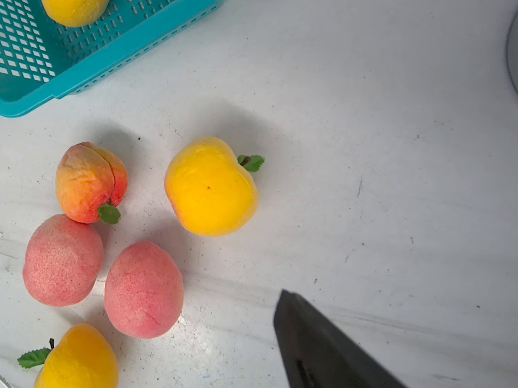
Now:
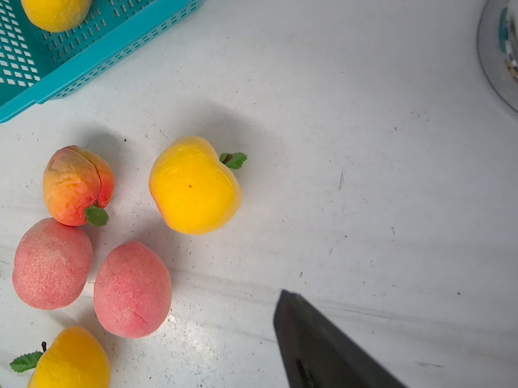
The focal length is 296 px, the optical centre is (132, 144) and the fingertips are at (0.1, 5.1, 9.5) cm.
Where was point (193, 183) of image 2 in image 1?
[212, 184]
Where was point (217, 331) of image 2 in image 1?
[228, 334]
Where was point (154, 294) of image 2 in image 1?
[167, 295]
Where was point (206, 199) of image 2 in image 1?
[224, 201]
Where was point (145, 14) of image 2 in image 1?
[168, 11]
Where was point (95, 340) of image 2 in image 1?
[103, 339]
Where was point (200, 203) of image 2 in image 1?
[217, 205]
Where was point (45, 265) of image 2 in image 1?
[57, 261]
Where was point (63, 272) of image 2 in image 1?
[75, 270]
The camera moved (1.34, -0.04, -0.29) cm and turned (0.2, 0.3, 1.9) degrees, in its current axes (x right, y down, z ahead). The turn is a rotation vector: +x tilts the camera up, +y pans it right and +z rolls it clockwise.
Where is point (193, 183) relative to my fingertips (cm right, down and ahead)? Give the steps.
In image 1: (212, 184)
Lens distortion: small
Corrected for the turn = (212, 184) rotated by (-0.2, -0.3, -1.9) degrees = (212, 182)
Shift in x = 212 - 193 = 19 px
Pixels from centre = 212 - 132 = 80 px
Depth = (focal length × move right - pixels from centre × move ahead) / shift = (296 × 1.34 - 80 × (-0.29)) / 19 = (396.64 - (-23.2)) / 19 = 419.84 / 19 = 22.1 cm
Right of the camera ≈ 4.6 cm
Down from the camera ≈ 2.7 cm
From the fingertips = (right, down, depth) - fingertips = (4.6, 2.7, 22.1) - (0.1, 5.1, 9.5) = (4.5, -2.4, 12.6) cm
Would the fingertips close on that exact spot? no
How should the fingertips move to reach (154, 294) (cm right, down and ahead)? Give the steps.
In image 1: (167, 295)
Lens distortion: small
Corrected for the turn = (167, 295) rotated by (-0.2, -0.3, -1.9) degrees = (170, 295)
Shift in x = 170 - 154 = 16 px
Pixels from centre = 170 - 132 = 38 px
Depth = (focal length × move right - pixels from centre × move ahead) / shift = (296 × 1.34 - 38 × (-0.29)) / 16 = (396.64 - (-11.02)) / 16 = 407.66 / 16 = 25.5 cm
Right of the camera ≈ 1.9 cm
Down from the camera ≈ 12.0 cm
From the fingertips = (right, down, depth) - fingertips = (1.9, 12.0, 25.5) - (0.1, 5.1, 9.5) = (1.8, 6.9, 16.0) cm
Would the fingertips close on that exact spot? no
